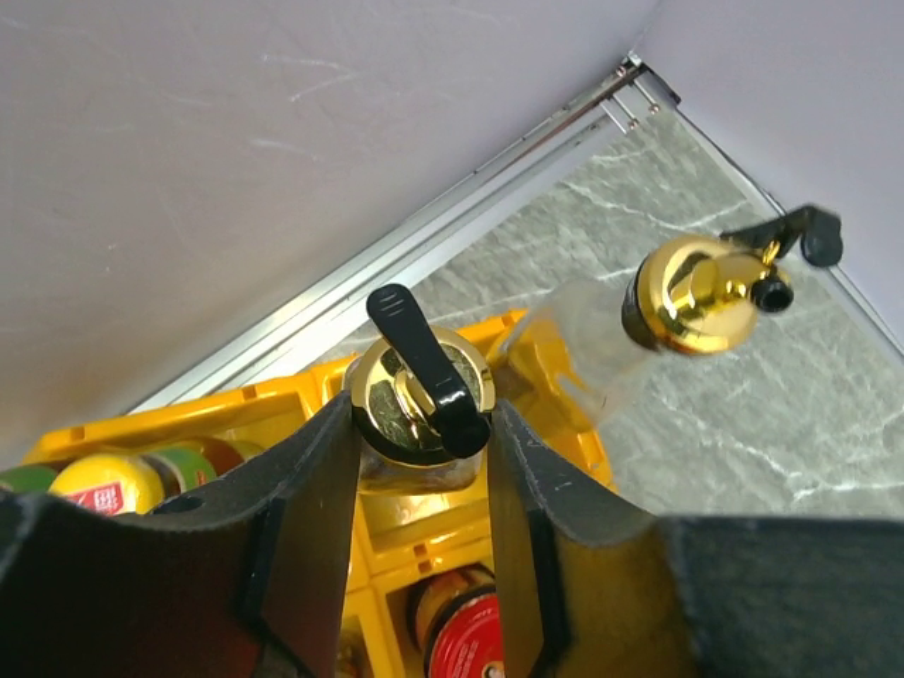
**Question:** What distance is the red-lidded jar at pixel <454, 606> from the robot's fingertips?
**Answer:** The straight-line distance between the gripper tips and the red-lidded jar at pixel <454, 606> is 0.152m.

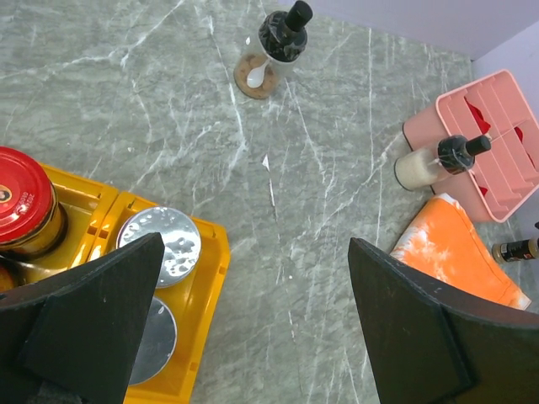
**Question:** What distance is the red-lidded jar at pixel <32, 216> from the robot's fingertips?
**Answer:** The straight-line distance between the gripper tips and the red-lidded jar at pixel <32, 216> is 0.164m.

